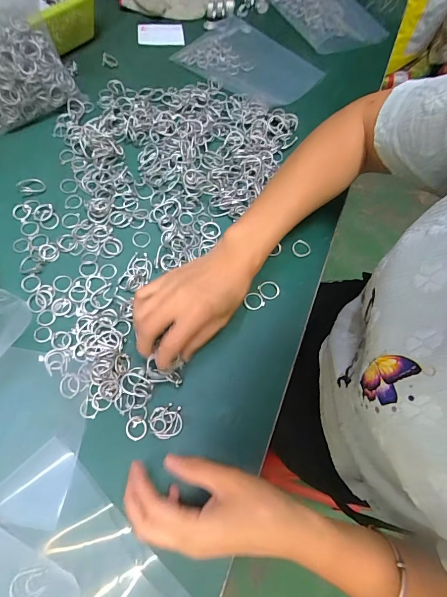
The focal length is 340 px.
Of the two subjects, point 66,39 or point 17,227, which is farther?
point 66,39

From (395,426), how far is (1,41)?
583mm

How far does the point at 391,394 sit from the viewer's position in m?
0.239

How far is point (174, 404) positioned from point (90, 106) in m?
0.441

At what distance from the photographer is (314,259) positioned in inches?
16.29

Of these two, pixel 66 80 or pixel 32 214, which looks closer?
pixel 32 214

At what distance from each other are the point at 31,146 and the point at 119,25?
281mm

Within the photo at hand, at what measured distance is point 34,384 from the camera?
324mm

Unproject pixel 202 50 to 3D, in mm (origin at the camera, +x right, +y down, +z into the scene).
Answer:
(-34, -384, 550)

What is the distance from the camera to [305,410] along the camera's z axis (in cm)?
47.5

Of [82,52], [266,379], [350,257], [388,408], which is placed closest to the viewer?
[388,408]

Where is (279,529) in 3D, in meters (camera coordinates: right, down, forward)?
(0.040, 0.165, 0.232)

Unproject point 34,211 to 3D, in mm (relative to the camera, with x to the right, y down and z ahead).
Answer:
(-229, -104, 409)

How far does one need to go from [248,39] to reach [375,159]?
35.8 centimetres

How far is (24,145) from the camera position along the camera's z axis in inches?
17.88

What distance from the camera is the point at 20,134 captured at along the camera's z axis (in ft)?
1.528

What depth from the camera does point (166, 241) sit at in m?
0.397

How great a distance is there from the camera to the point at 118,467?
300mm

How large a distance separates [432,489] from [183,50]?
2.130ft

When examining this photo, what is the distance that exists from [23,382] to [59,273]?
0.123 meters

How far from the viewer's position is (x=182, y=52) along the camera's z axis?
55.5 centimetres

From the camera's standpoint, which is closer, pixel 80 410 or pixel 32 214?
pixel 80 410

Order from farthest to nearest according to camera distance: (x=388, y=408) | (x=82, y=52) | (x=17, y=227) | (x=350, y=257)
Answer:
(x=350, y=257)
(x=82, y=52)
(x=17, y=227)
(x=388, y=408)
